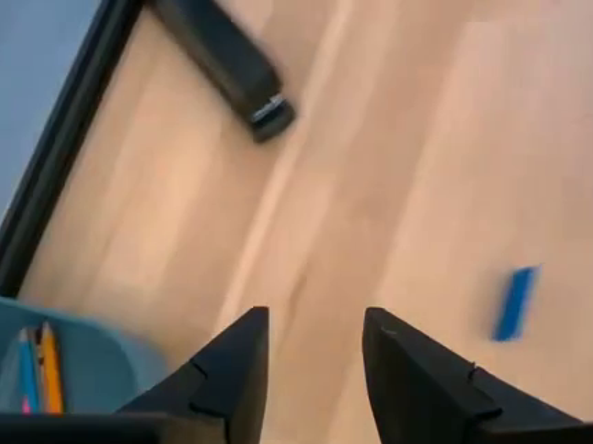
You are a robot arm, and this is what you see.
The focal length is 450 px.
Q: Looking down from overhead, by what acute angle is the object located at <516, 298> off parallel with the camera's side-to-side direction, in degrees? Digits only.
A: 71
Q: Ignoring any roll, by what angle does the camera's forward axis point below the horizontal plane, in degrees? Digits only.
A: 76
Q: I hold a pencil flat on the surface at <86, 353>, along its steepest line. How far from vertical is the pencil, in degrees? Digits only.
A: 84
